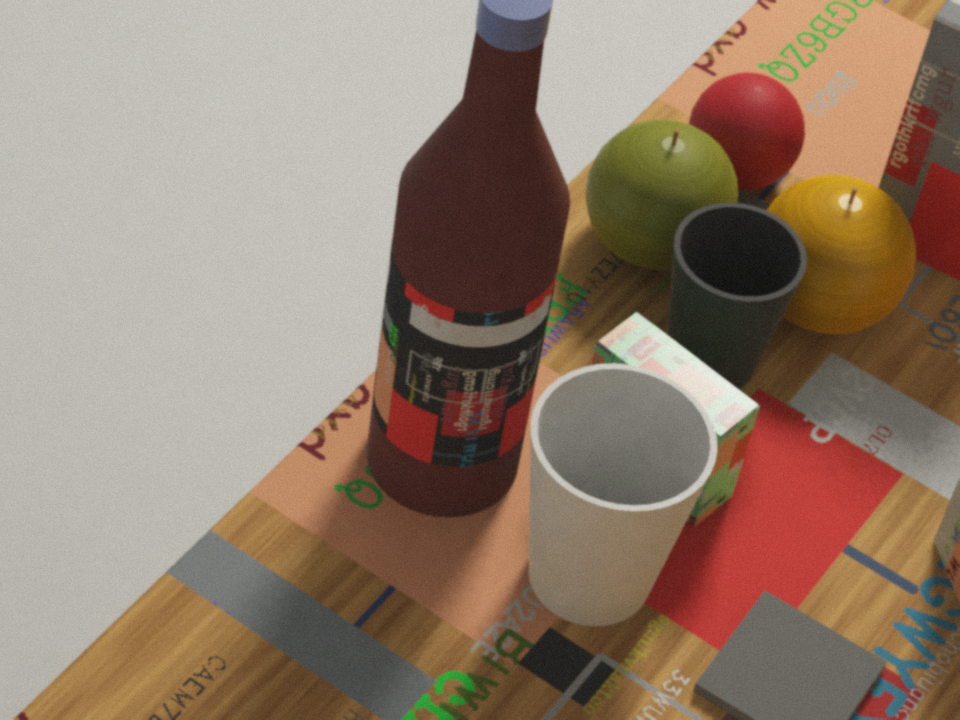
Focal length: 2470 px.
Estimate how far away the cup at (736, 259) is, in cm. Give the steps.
Real span ~ 8.0 cm
Endpoints: (690, 351), (762, 209)
Span in the image = sqrt((762 - 690)**2 + (351 - 209)**2) = 159 px
Depth = focal length * real span / span in the image = 2470 * 8.0 / 159 = 124.3 cm
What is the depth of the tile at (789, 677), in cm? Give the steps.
Real span ~ 6.7 cm
Endpoints: (727, 640), (852, 714)
Span in the image = sqrt((852 - 727)**2 + (714 - 640)**2) = 145 px
Depth = focal length * real span / span in the image = 2470 * 6.7 / 145 = 114.1 cm
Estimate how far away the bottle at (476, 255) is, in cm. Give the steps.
Real span ~ 7.5 cm
Endpoints: (391, 245), (558, 266)
Span in the image = sqrt((558 - 391)**2 + (266 - 245)**2) = 168 px
Depth = focal length * real span / span in the image = 2470 * 7.5 / 168 = 110.3 cm
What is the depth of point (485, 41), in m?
1.002
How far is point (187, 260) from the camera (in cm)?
212.0
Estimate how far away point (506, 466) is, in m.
1.188
